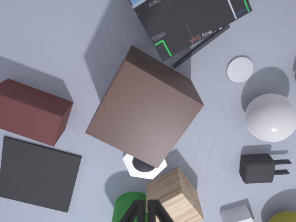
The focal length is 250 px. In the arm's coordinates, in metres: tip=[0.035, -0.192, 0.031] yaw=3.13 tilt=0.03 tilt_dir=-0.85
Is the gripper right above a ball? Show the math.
Ball: at (271, 117)
Spot straight below the gripper: (148, 125)
Error right in the picture: about 0.100 m
Error up in the picture: about -0.004 m
Picture right, in the arm's axes = (cos(yaw), sin(yaw)) = (cos(3.13), sin(3.13)) = (-1.000, 0.012)
Picture up, in the arm's axes = (-sin(yaw), cos(yaw)) = (-0.012, -1.000)
Move = error right * picture right + error up * picture up = 0.100 * (-1.000, 0.012) + (-0.004) * (-0.012, -1.000) = (-0.100, 0.005) m
Goal = tip + move = (0.035, -0.192) + (-0.100, 0.005) = (-0.065, -0.187) m
Length of the move = sqrt((-0.100)^2 + 0.005^2) = 0.100 m
Lined up (within 0.02 m)? 0.100 >= 0.02, so no
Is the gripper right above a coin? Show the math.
Coin: at (239, 69)
Spot straight below the gripper: (148, 125)
Error right in the picture: about 0.083 m
Error up in the picture: about 0.026 m
Picture right, in the arm's axes = (cos(yaw), sin(yaw)) = (cos(3.13), sin(3.13)) = (-1.000, 0.012)
Picture up, in the arm's axes = (-sin(yaw), cos(yaw)) = (-0.012, -1.000)
Move = error right * picture right + error up * picture up = 0.083 * (-1.000, 0.012) + 0.026 * (-0.012, -1.000) = (-0.083, -0.025) m
Goal = tip + move = (0.035, -0.192) + (-0.083, -0.025) = (-0.048, -0.217) m
Length of the move = sqrt((-0.083)^2 + (-0.025)^2) = 0.087 m
Lined up (within 0.02 m)? 0.087 >= 0.02, so no
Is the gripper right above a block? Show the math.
Block: at (145, 108)
Spot straight below the gripper: (148, 125)
Error right in the picture: about -0.001 m
Error up in the picture: about 0.013 m
Picture right, in the arm's axes = (cos(yaw), sin(yaw)) = (cos(3.13), sin(3.13)) = (-1.000, 0.012)
Picture up, in the arm's axes = (-sin(yaw), cos(yaw)) = (-0.012, -1.000)
Move = error right * picture right + error up * picture up = -0.001 * (-1.000, 0.012) + 0.013 * (-0.012, -1.000) = (0.001, -0.013) m
Goal = tip + move = (0.035, -0.192) + (0.001, -0.013) = (0.036, -0.205) m
Length of the move = sqrt(0.001^2 + (-0.013)^2) = 0.013 m
Lined up (within 0.02 m)? 0.013 < 0.02, so yes
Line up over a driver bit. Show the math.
Driver bit: at (200, 46)
Spot straight below the gripper: (148, 125)
Error right in the picture: about 0.045 m
Error up in the picture: about 0.047 m
Picture right, in the arm's axes = (cos(yaw), sin(yaw)) = (cos(3.13), sin(3.13)) = (-1.000, 0.012)
Picture up, in the arm's axes = (-sin(yaw), cos(yaw)) = (-0.012, -1.000)
Move = error right * picture right + error up * picture up = 0.045 * (-1.000, 0.012) + 0.047 * (-0.012, -1.000) = (-0.046, -0.046) m
Goal = tip + move = (0.035, -0.192) + (-0.046, -0.046) = (-0.011, -0.238) m
Length of the move = sqrt((-0.046)^2 + (-0.046)^2) = 0.065 m
Lined up before moving (within 0.02 m)? 0.065 >= 0.02, so no
